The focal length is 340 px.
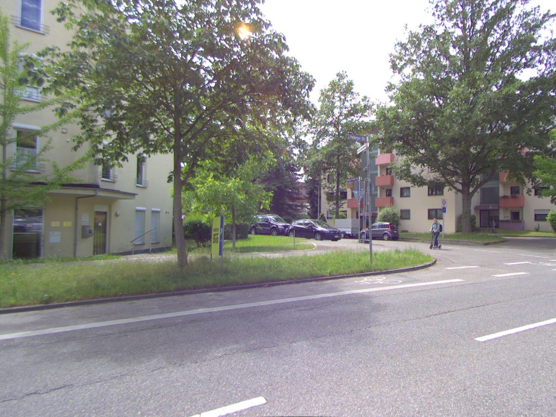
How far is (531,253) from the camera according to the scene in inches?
597

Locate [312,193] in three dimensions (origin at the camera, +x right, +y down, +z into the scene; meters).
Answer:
(6.03, -2.62, 59.56)

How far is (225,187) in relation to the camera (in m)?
14.2

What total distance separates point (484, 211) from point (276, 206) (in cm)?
2814

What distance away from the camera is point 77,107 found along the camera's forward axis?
785 cm

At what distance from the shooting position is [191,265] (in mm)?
8716

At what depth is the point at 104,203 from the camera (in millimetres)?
18061

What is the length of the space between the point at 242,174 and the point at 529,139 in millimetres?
20888

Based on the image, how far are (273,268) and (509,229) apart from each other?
3603cm

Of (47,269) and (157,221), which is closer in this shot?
(47,269)

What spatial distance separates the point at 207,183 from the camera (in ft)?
46.9

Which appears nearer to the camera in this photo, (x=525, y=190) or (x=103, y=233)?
(x=103, y=233)

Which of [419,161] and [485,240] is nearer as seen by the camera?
[485,240]

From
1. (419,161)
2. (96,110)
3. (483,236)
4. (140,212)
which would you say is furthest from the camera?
(419,161)

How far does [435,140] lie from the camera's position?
1091 inches

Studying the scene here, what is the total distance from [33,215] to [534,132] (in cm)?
2974

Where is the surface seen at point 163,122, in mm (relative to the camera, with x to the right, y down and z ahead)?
(-3137, -2273, 9661)

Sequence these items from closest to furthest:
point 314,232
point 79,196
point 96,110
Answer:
point 96,110 → point 79,196 → point 314,232

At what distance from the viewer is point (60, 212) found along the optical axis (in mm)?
15713

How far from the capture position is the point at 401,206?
42.4 meters

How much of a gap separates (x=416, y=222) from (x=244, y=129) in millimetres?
35954

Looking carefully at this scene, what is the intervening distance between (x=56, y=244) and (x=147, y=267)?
9.41 metres

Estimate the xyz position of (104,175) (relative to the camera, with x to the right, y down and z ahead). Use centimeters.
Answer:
(-893, -163, 1835)
